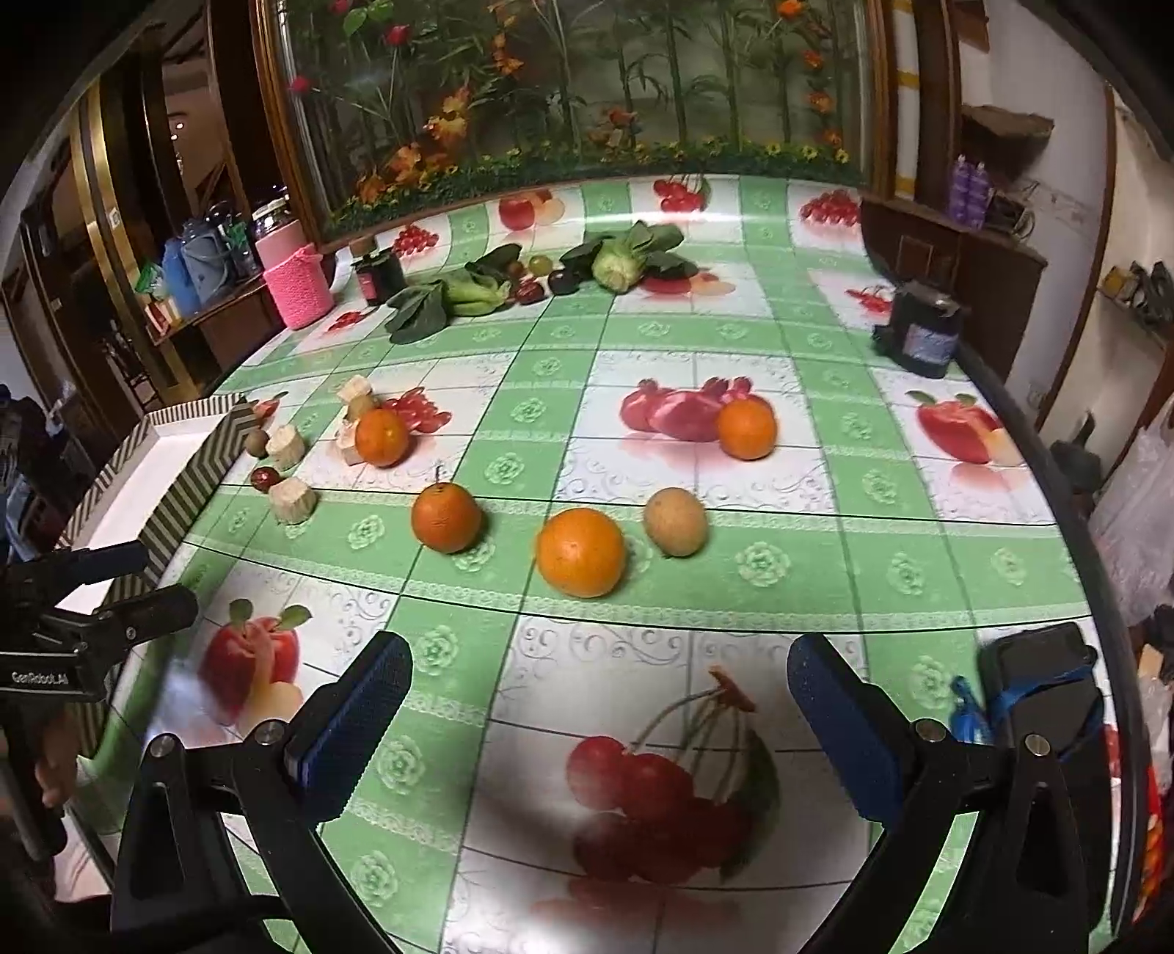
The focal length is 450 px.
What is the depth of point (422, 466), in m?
0.24
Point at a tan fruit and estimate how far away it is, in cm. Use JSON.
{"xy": [676, 521], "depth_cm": 17.2}
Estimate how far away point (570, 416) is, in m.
0.26
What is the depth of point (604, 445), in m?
0.24
